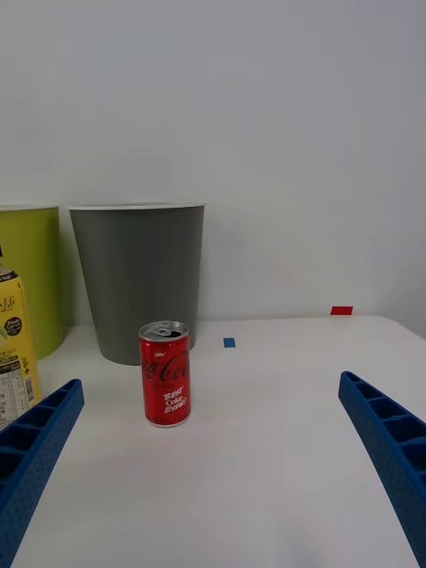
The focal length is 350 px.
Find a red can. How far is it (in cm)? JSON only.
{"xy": [164, 374], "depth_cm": 35.9}
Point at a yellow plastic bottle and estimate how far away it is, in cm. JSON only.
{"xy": [13, 359], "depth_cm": 35.9}
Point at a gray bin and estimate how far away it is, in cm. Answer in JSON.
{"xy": [138, 275], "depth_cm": 47.0}
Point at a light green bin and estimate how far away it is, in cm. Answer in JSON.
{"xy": [31, 275], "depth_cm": 49.0}
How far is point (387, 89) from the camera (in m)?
0.593
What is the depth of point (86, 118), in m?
0.574
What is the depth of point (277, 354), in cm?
54.7
